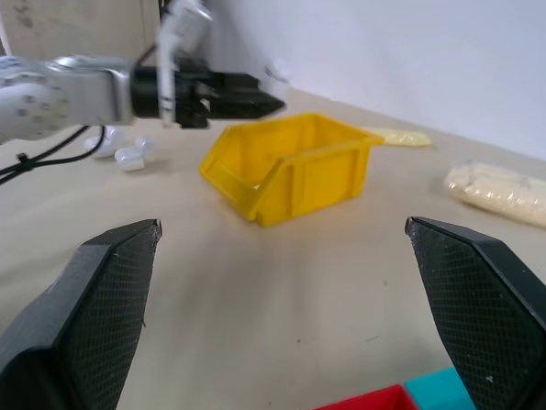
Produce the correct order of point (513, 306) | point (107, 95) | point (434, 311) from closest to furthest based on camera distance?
point (513, 306), point (434, 311), point (107, 95)

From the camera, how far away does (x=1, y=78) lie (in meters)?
0.274

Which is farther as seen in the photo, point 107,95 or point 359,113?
point 359,113

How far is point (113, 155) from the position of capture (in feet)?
1.697

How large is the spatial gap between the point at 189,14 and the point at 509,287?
0.996 ft

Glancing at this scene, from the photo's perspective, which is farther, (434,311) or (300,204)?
(300,204)

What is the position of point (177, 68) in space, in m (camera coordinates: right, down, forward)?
(-0.085, -0.122, 0.317)

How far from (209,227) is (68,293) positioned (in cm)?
30.8

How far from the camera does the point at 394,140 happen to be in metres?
0.601

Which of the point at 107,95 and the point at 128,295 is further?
the point at 107,95

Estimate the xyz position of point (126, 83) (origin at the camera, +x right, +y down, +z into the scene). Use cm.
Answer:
(-12.9, -10.6, 31.1)

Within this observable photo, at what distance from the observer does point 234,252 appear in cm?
33.1

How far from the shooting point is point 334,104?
84.6 centimetres

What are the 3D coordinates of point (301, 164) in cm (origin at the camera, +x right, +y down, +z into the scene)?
(2.8, -4.0, 35.6)

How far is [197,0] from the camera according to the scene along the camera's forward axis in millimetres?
293

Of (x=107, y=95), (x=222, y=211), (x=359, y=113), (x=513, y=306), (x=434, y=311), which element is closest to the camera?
(x=513, y=306)

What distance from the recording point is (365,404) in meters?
0.178

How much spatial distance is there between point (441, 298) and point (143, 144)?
1.534 feet

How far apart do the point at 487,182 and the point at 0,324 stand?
48.6 centimetres

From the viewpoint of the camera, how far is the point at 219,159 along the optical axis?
421mm

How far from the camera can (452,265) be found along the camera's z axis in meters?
0.080

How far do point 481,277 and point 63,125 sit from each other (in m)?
0.334

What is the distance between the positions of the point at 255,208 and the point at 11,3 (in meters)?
0.883
